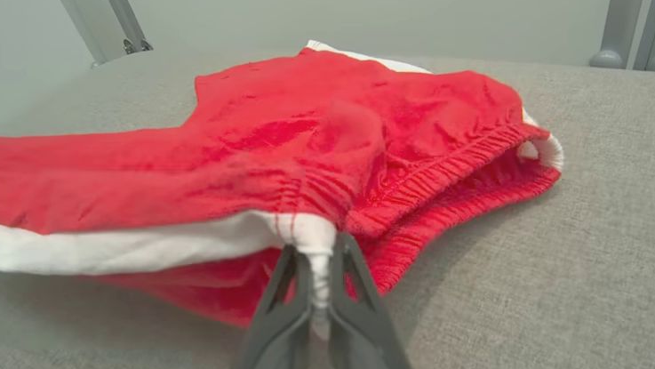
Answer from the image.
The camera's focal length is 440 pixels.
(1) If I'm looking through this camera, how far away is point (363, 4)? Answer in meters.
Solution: 0.742 meters
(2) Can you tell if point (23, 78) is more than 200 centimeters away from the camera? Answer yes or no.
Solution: No
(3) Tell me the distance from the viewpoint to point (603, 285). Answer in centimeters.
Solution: 18.5 centimeters
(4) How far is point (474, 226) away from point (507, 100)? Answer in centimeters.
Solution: 6.5 centimeters
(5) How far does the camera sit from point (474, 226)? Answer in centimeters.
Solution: 22.1 centimeters
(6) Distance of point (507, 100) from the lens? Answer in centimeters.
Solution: 22.8 centimeters
